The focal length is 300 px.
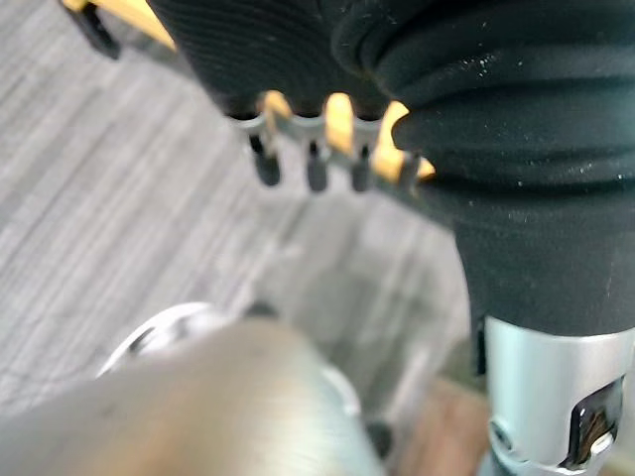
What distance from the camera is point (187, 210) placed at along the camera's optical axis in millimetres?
551

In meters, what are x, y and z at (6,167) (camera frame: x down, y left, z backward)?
(-0.135, 0.549, -0.508)

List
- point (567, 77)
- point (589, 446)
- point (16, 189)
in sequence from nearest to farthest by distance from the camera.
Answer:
1. point (567, 77)
2. point (589, 446)
3. point (16, 189)

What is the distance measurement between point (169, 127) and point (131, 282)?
0.292m

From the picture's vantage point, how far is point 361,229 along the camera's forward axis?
61.2 cm

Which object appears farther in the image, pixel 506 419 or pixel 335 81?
pixel 506 419

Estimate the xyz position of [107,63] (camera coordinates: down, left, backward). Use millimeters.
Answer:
(-342, 412, -563)

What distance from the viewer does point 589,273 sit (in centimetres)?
6.2

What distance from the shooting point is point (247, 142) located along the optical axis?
137 mm

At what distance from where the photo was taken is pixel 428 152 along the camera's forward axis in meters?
0.074

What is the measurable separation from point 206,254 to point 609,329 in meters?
0.555

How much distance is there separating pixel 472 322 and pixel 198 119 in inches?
24.31

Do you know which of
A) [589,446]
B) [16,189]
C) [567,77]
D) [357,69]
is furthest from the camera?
[16,189]

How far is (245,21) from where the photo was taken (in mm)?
73

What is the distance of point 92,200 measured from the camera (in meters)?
0.524

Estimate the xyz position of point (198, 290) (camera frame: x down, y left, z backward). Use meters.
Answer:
(0.078, 0.229, -0.536)

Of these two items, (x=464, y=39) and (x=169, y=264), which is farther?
(x=169, y=264)

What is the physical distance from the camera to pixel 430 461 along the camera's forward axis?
1.570 ft

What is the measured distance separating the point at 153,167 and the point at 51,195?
0.557 ft

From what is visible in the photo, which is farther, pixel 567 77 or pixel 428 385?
pixel 428 385

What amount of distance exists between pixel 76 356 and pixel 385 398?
53.9 cm

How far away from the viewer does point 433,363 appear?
60.6 centimetres

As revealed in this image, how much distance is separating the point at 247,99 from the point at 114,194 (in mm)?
552
